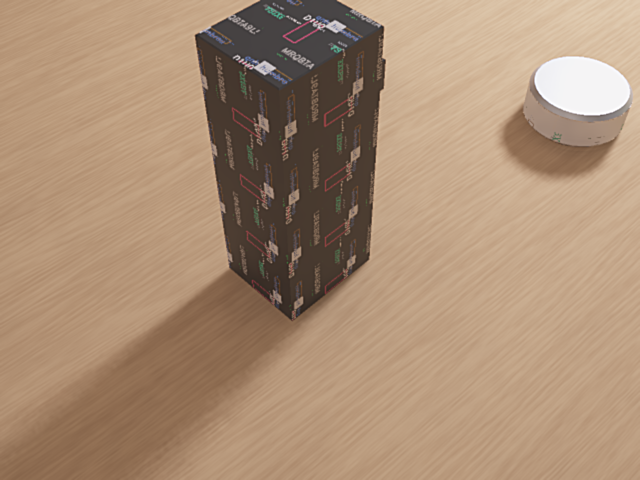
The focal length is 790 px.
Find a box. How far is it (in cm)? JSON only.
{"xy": [294, 142], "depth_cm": 42.6}
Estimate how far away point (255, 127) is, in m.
0.430
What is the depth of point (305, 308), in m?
0.546
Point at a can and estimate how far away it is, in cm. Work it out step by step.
Pixel: (577, 101)
Endpoints: (528, 85), (625, 118)
Size in pixels = sqrt((625 - 528)^2 + (118 - 85)^2) = 102 px
Actual size: about 8.2 cm
Distance from the camera = focal length * actual size / size in pixels = 790 * 8.2 / 102 = 63.5 cm
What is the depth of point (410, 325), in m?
0.540
